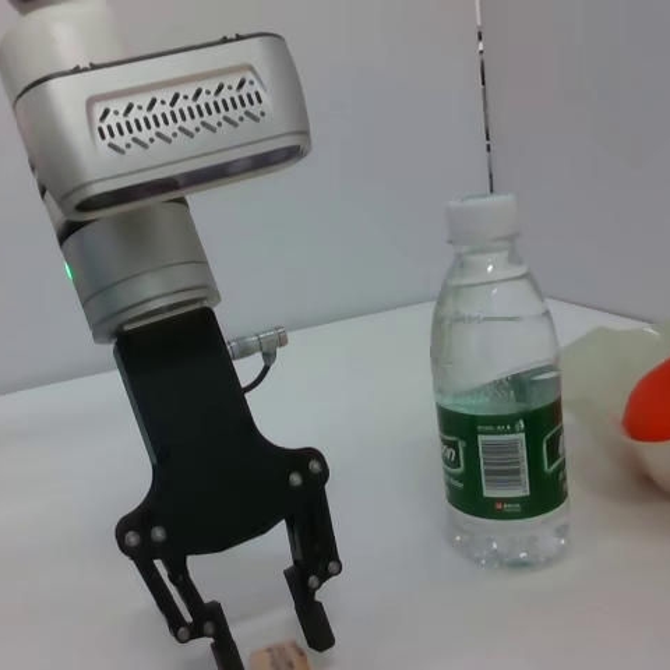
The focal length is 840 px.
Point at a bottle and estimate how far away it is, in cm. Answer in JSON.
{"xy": [499, 405], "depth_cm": 39.0}
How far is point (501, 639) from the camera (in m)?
0.361
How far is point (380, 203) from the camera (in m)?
0.934
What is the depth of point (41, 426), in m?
0.731
